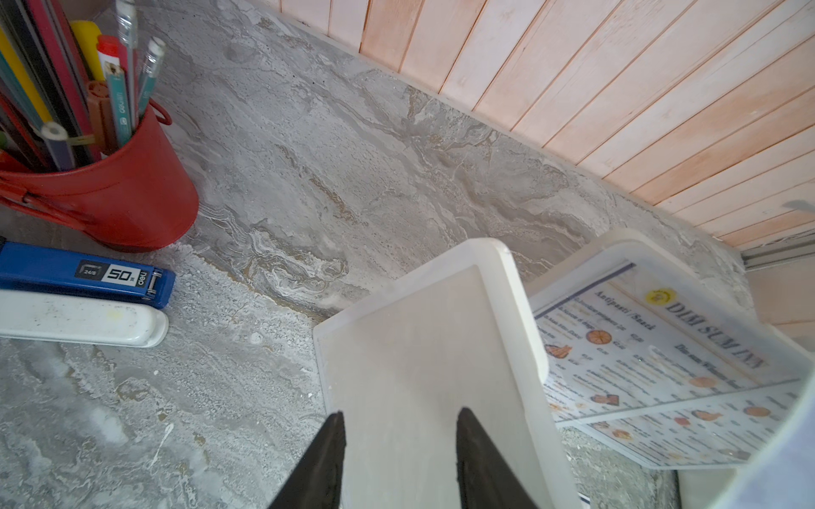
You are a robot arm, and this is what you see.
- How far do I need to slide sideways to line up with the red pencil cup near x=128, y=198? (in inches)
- It's 7.4 inches to the left.
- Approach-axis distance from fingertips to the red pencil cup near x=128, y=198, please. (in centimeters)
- Something like 13.2 centimeters.
